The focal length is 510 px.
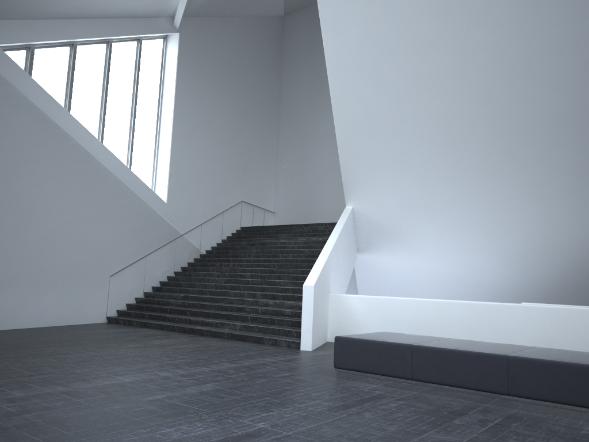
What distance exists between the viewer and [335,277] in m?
12.7

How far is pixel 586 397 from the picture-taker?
522cm

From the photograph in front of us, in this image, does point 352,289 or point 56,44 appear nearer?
point 56,44

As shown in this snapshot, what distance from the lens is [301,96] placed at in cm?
2447

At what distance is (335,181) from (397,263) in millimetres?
7074

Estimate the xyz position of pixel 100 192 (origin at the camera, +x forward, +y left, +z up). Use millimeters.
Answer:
(13832, 5264, 772)

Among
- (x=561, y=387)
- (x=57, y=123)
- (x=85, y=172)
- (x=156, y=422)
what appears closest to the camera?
(x=156, y=422)

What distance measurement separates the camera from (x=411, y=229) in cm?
1480

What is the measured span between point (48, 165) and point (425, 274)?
1112cm

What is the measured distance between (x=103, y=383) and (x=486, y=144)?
897 centimetres

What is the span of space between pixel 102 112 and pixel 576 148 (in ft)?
39.7

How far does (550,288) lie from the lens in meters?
13.1

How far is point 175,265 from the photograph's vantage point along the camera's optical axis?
55.9 ft

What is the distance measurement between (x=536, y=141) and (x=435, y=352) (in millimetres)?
6120

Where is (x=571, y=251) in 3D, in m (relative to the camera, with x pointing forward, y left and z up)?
(11.84, -6.43, -0.70)

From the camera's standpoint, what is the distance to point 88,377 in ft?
20.7

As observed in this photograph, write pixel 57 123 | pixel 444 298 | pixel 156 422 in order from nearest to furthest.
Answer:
pixel 156 422 < pixel 57 123 < pixel 444 298

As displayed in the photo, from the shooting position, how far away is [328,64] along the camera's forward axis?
40.0 ft

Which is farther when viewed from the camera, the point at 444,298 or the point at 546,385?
the point at 444,298

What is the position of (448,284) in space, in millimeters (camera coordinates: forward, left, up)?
(15643, -4719, -1932)

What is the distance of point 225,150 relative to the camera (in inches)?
797

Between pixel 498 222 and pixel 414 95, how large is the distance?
12.7ft

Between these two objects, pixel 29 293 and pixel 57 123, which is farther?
pixel 57 123
